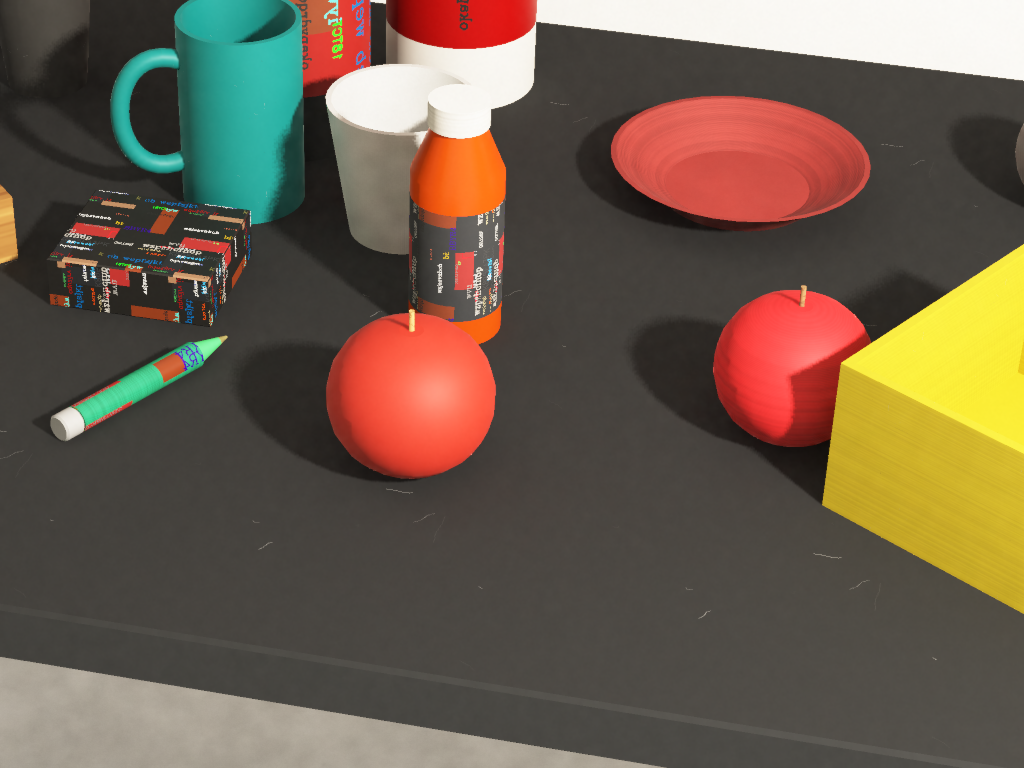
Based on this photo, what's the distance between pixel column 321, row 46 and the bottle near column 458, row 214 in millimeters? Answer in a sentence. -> Measured point to point, pixel column 321, row 46 and the bottle near column 458, row 214 are 202 mm apart.
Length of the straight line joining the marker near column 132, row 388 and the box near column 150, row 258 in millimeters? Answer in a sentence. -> The real-world distance between the marker near column 132, row 388 and the box near column 150, row 258 is approximately 91 mm.
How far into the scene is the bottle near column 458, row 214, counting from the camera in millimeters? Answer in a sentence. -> From where the picture was taken, the bottle near column 458, row 214 is about 1136 mm away.
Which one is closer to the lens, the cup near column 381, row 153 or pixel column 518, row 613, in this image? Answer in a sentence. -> Between the cup near column 381, row 153 and pixel column 518, row 613, the lens is nearest to pixel column 518, row 613.
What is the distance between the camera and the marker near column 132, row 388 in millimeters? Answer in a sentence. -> The photo places the marker near column 132, row 388 at a depth of 1121 mm.
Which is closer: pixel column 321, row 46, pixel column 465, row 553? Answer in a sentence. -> In this photo, of pixel column 321, row 46 and pixel column 465, row 553, the one closer to the camera is pixel column 465, row 553.
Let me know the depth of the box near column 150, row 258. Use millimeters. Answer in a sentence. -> The box near column 150, row 258 appears at a camera distance of 1186 mm.
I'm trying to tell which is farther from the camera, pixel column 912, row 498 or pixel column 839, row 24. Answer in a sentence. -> Of pixel column 912, row 498 and pixel column 839, row 24, the one farther from the camera is pixel column 839, row 24.
